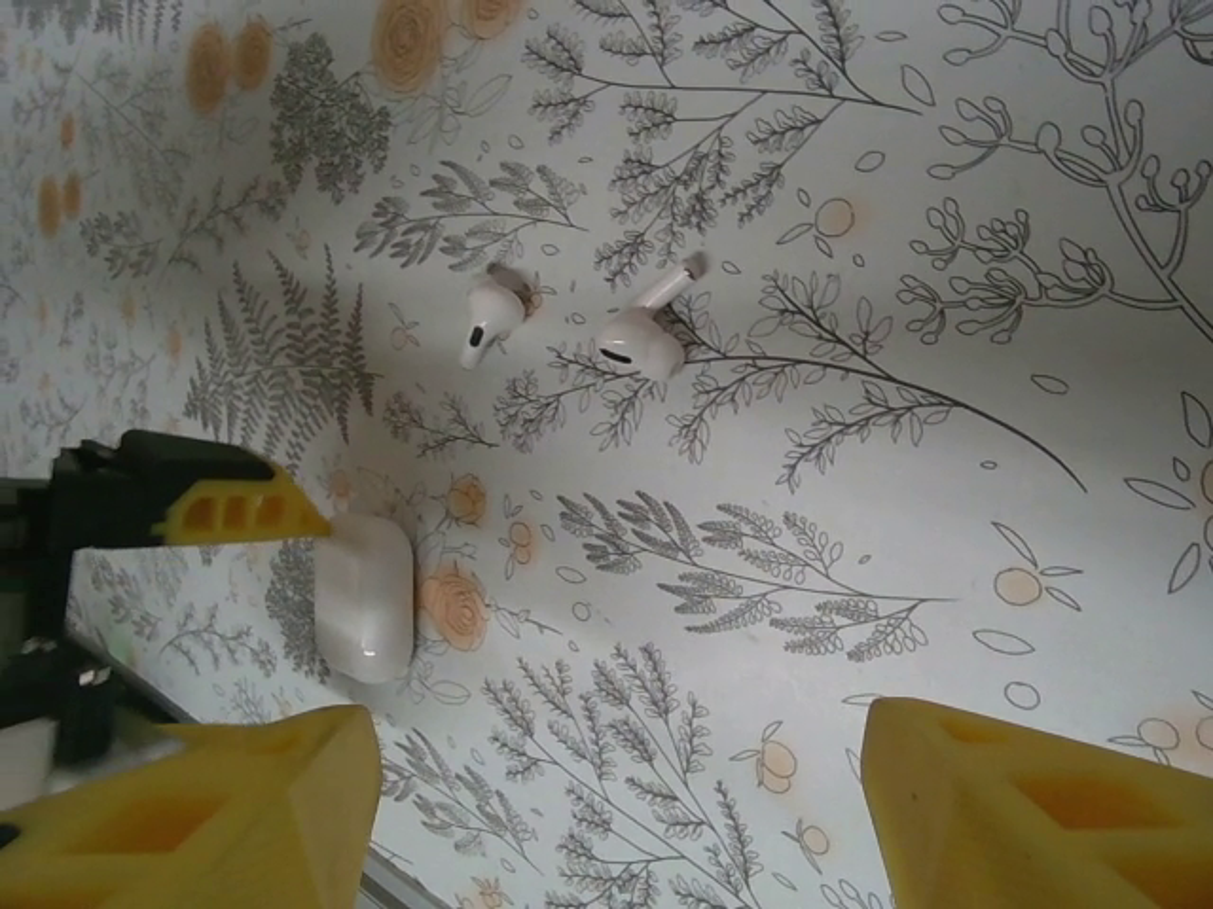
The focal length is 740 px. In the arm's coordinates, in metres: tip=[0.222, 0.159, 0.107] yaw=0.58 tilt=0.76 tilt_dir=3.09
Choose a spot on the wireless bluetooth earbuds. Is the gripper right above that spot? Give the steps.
Wireless bluetooth earbuds: pixel (641, 338)
Where the gripper would land: (870, 598)
Gap right in the image ≈ -0.053 m
Gap up in the image ≈ 0.063 m
Image right, in the arm's axes = (cos(yaw), sin(yaw)) = (cos(0.58), sin(0.58)) = (0.836, 0.548)
Image up, in the arm's axes = (-sin(yaw), cos(yaw)) = (-0.548, 0.836)
Move = gap right · image right + gap up · image up = -0.053 · (0.836, 0.548) + 0.063 · (-0.548, 0.836) = (-0.079, 0.024) m
Target = tip + move = (0.222, 0.159) + (-0.079, 0.024) = (0.143, 0.183) m
Length of the move = √((-0.079)² + 0.024²) = 0.083 m
Lined up (within 0.02 m)? 0.083 ≥ 0.02, so no
